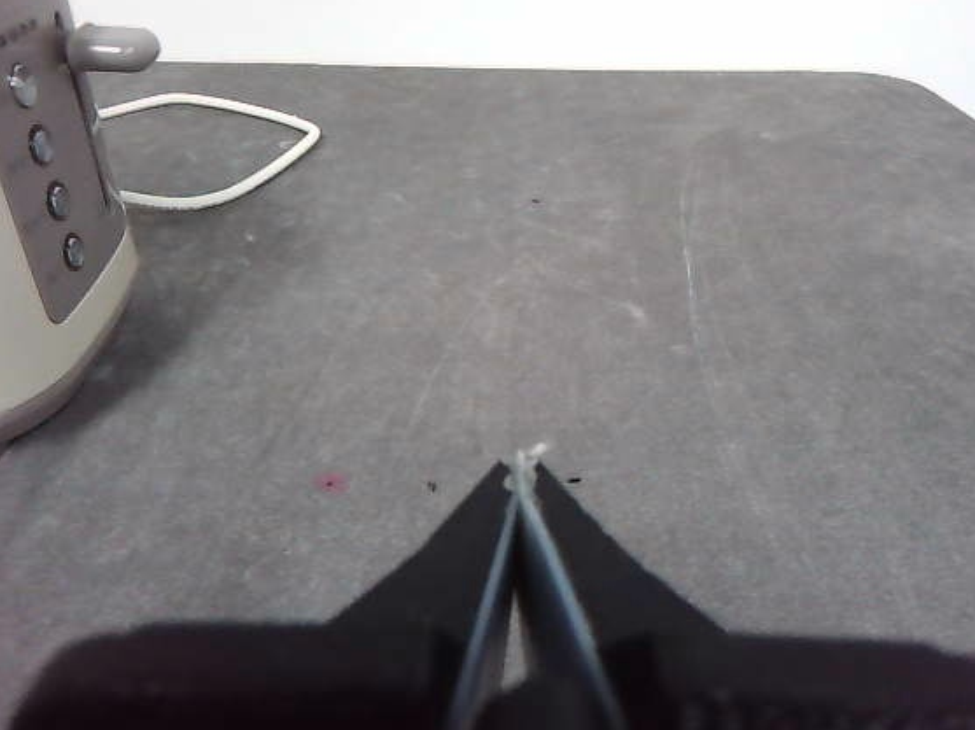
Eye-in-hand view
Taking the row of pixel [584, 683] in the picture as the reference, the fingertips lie above it.
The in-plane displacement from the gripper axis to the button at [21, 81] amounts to 168mm left and 53mm up.
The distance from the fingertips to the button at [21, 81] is 237mm.
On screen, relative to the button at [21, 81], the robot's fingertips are lower.
